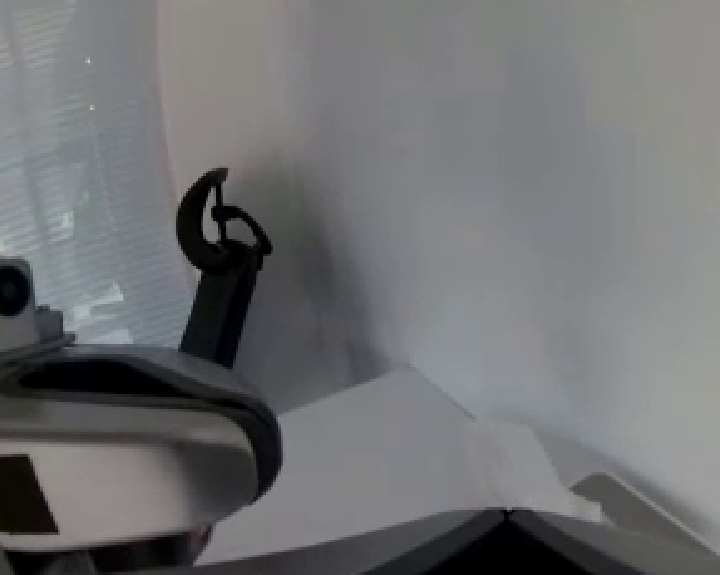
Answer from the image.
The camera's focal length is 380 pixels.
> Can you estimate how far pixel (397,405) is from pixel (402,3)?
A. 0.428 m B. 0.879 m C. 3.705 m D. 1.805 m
A. 0.428 m
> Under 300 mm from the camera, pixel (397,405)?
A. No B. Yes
A. No
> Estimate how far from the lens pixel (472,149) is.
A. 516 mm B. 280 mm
B. 280 mm
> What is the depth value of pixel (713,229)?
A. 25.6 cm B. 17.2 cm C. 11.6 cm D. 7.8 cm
C. 11.6 cm
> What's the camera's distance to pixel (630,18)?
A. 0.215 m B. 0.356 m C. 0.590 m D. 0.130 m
D. 0.130 m
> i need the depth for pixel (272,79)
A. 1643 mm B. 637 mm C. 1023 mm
C. 1023 mm
